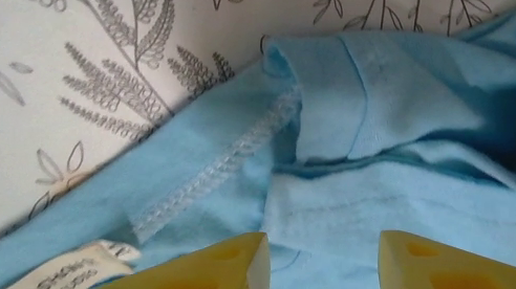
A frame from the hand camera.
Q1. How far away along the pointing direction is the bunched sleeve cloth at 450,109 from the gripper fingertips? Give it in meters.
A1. The bunched sleeve cloth at 450,109: 0.027 meters.

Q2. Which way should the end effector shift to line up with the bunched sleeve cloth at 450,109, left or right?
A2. Confirmed: right.

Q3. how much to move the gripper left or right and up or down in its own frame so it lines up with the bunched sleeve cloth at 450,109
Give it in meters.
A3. You'd move 0.033 meters to the right and 0.022 meters up.

